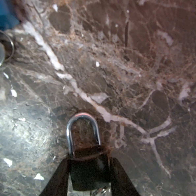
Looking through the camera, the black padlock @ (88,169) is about 85 millimeters away.
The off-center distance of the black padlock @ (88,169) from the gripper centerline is 1 millimeter right.
